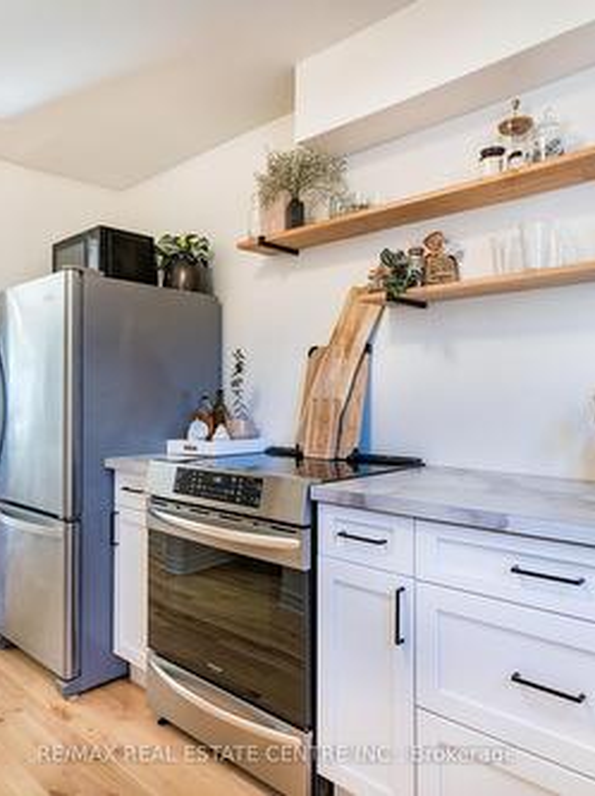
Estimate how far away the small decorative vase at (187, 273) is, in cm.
280.7
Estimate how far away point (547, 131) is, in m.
1.751
